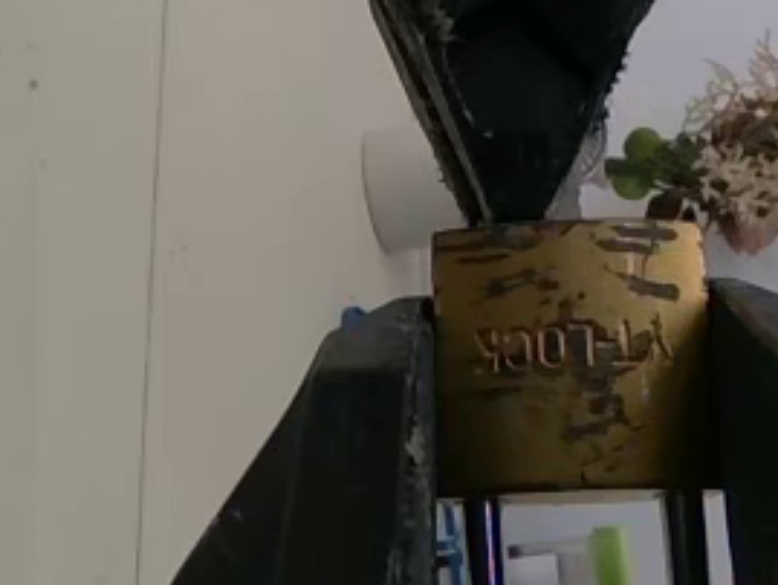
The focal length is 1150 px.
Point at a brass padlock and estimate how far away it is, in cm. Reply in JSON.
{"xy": [571, 322], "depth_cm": 9.6}
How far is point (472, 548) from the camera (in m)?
0.095
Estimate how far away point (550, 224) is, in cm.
9.9
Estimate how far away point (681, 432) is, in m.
0.094
